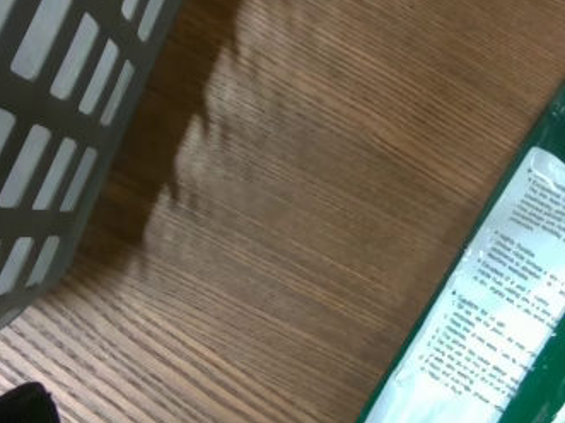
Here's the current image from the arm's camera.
Find the depth of pixel (555, 154). Report lengths in millimeters.
Answer: About 246 mm
Range to pixel (93, 341) (millimeters)?
Answer: About 270 mm
Tell me the distance between the camera and pixel (383, 210). Report lengths in millimeters.
Answer: About 258 mm
Need depth of pixel (523, 215) from the camera. Report lengths in millimeters.
Answer: About 241 mm
Checking: how far is pixel (178, 79) from my camera right now (millimeters)?
Answer: About 275 mm
What distance is pixel (466, 77) from the camera at (millimeters)?
Answer: About 259 mm
Give me the range from the camera to pixel (239, 16). Report lengths in millimeters.
Answer: About 274 mm
